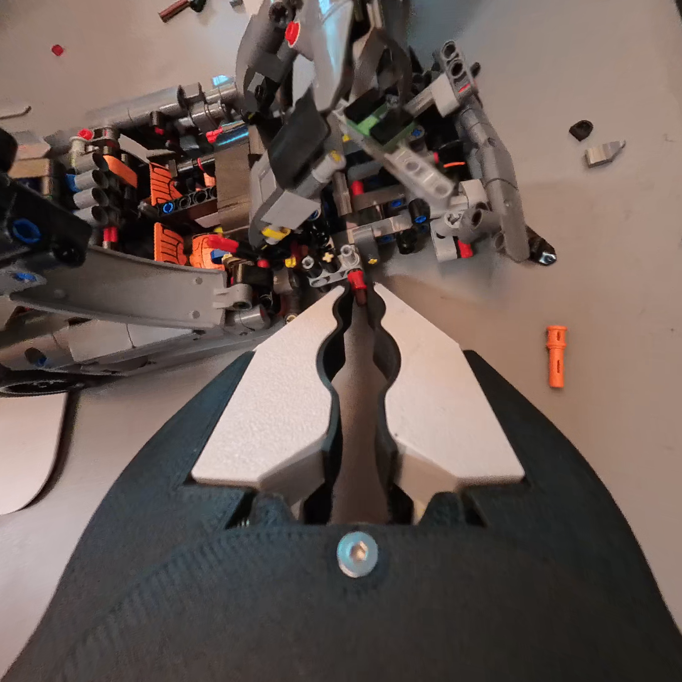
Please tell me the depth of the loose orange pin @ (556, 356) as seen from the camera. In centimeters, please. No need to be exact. 13 centimeters
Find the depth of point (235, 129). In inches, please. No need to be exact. 5 inches
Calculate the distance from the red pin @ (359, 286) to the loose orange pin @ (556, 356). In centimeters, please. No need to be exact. 8 centimeters
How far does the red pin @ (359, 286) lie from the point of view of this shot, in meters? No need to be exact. 0.13 meters
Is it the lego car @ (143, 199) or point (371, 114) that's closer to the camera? point (371, 114)
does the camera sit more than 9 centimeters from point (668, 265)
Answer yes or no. yes
